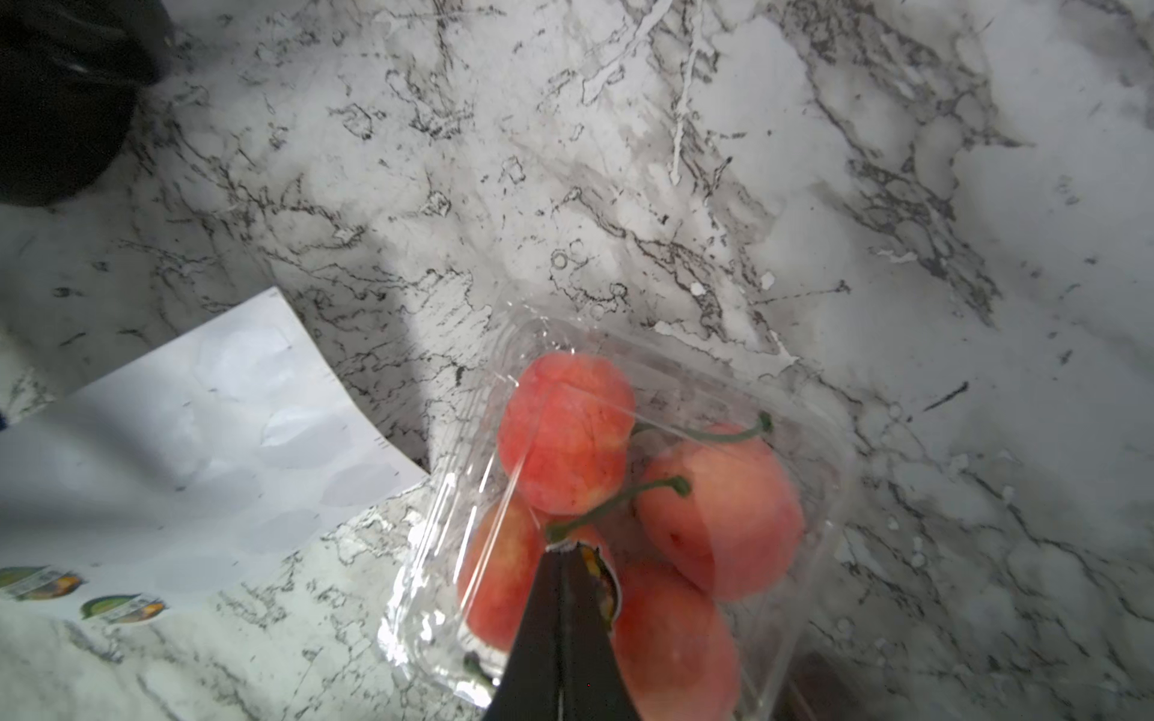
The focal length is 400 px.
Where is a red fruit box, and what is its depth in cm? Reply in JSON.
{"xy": [610, 471], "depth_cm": 10.2}
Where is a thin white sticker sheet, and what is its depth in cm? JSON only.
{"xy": [218, 476], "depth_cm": 13.9}
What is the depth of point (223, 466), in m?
0.138
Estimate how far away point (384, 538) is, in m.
0.143
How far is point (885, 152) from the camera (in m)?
0.139
